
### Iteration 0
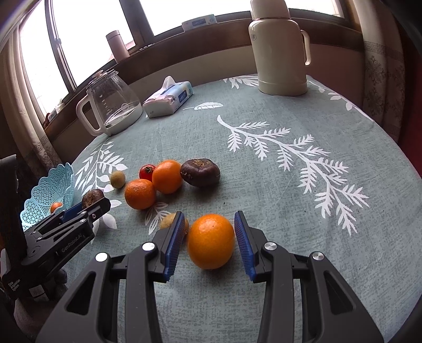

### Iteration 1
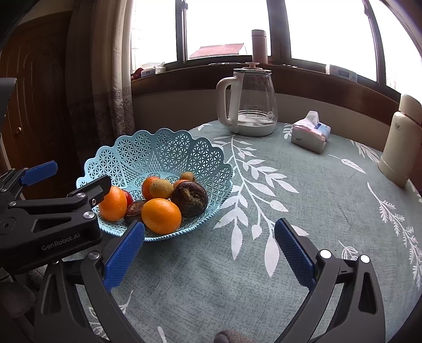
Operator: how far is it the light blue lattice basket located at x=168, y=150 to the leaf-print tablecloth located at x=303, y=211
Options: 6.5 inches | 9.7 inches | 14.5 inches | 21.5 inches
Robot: 9.7 inches
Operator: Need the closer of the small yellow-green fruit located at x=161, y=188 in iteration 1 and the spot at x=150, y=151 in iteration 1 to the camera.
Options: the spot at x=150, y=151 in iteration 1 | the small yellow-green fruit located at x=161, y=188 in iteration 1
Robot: the small yellow-green fruit located at x=161, y=188 in iteration 1
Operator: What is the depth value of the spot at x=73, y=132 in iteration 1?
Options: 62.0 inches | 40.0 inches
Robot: 40.0 inches
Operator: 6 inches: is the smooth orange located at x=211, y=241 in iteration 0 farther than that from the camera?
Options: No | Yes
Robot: No
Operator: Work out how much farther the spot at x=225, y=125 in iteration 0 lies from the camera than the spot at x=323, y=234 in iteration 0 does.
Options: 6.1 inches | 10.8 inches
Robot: 6.1 inches
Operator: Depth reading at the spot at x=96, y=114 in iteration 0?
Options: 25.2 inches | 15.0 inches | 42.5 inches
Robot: 15.0 inches
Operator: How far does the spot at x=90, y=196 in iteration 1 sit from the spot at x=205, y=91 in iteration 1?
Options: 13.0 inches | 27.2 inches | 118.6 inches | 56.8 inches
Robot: 27.2 inches
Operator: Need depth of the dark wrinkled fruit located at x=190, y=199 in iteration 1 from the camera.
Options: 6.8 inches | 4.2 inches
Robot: 6.8 inches
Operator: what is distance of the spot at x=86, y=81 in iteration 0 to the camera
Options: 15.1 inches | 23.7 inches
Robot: 23.7 inches
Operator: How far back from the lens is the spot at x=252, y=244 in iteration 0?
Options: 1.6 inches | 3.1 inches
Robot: 3.1 inches
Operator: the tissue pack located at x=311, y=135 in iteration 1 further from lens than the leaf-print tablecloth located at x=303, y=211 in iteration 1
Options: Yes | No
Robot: Yes
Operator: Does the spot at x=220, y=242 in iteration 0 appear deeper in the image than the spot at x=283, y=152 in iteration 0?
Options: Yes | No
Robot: No
